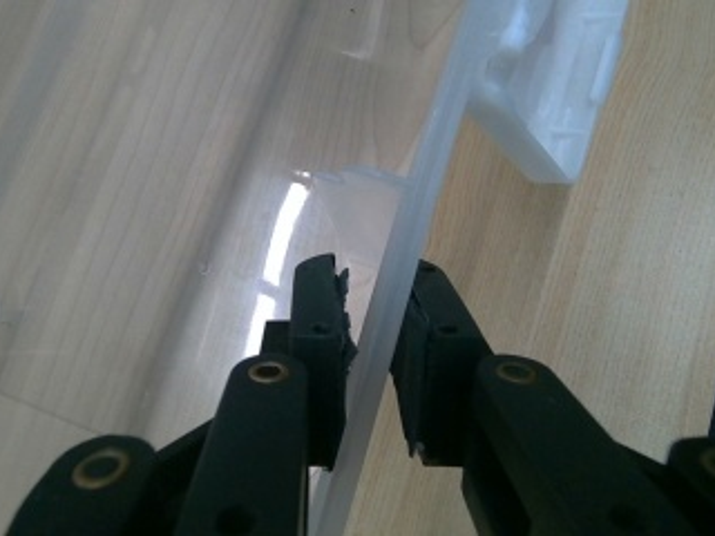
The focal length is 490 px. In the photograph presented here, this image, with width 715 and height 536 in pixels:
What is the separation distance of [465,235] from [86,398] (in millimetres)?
160

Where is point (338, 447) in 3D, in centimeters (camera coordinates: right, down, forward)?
(-0.3, 3.0, 8.1)

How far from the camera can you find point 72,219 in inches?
7.56

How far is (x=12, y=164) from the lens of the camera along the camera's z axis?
7.73 inches

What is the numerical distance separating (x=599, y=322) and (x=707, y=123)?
0.085 meters

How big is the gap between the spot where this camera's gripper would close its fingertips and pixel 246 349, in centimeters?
8.4

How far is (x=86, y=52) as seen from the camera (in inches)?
8.00

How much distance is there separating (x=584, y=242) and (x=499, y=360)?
124 millimetres

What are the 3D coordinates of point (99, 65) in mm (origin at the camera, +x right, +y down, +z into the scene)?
(-113, -89, 202)

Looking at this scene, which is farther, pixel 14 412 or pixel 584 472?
pixel 14 412

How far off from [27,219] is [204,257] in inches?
3.15

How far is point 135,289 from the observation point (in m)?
0.187

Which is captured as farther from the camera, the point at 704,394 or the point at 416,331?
the point at 704,394

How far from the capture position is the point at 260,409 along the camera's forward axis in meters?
0.064

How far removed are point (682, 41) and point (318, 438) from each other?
20.8 centimetres

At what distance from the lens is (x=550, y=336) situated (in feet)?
0.587

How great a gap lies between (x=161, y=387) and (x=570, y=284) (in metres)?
0.157

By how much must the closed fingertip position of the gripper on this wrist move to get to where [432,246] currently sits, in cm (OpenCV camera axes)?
(2.8, -1.6, 7.2)

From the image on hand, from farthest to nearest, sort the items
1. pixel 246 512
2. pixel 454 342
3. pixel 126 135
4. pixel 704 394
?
pixel 126 135
pixel 704 394
pixel 454 342
pixel 246 512

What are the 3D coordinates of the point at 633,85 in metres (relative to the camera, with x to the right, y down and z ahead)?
(0.104, -0.069, 0.193)

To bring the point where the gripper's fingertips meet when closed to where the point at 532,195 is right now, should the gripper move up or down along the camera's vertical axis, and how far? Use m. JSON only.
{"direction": "up", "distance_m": 0.035}

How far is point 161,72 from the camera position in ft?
0.658

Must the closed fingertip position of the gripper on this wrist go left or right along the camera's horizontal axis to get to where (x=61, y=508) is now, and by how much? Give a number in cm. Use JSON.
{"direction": "left", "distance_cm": 3.1}

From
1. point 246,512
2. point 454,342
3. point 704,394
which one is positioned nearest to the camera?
point 246,512

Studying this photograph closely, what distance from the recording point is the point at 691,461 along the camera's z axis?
0.202 ft

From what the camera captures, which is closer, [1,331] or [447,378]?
[447,378]

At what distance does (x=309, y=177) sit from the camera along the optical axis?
0.192 m
